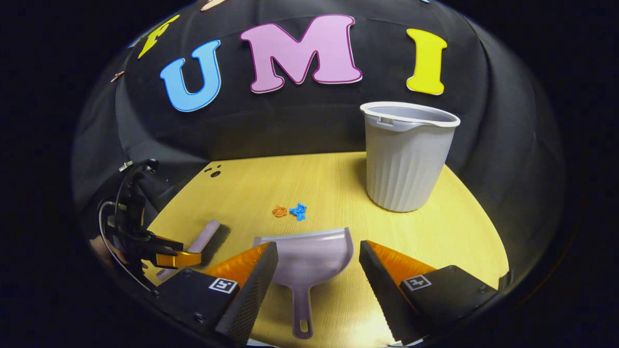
Input: Compared with pixel (198, 187), is pixel (397, 247) closer to the camera?
Output: yep
Input: Compared with pixel (377, 275), is pixel (423, 172) closer to the camera?
Output: nope
Input: Compared with pixel (207, 145), is pixel (225, 184) closer to the camera?
Output: yep
Input: How far apart are pixel (207, 145) and pixel (198, 187) in real space, point to point?
Output: 24.4 centimetres
Input: Tell me how far into the scene pixel (267, 85) sits, measured from the camera.
Output: 48.8 centimetres
Input: How far is pixel (225, 184) to pixel (423, 172)?
Output: 64.4 centimetres
